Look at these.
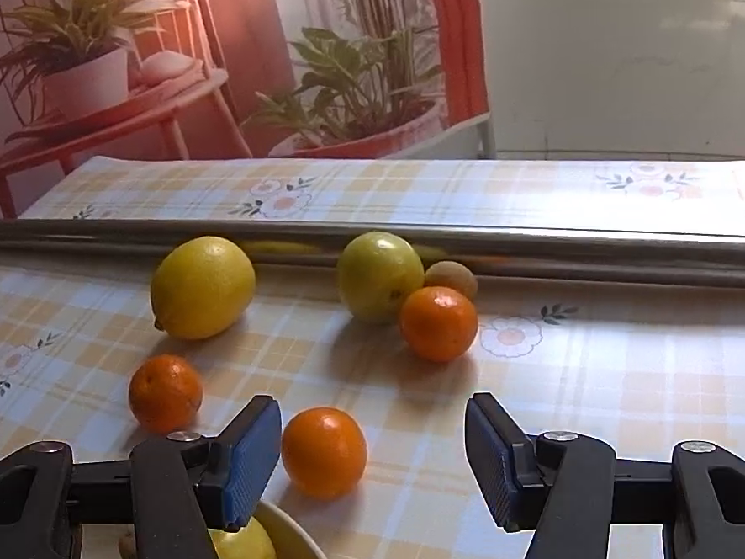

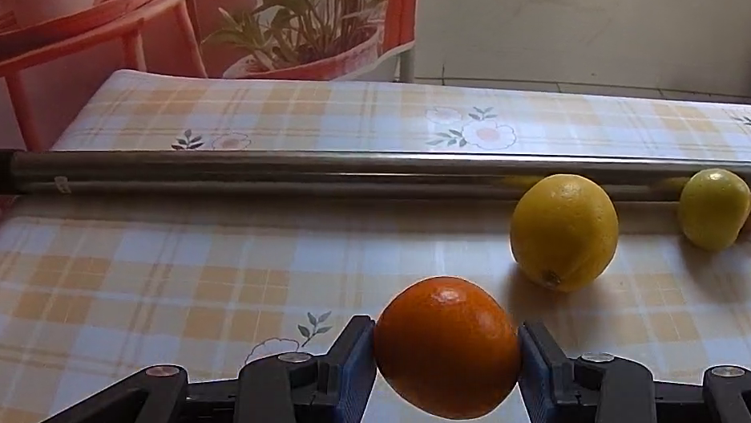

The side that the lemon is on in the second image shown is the right.
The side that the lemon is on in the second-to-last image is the left.
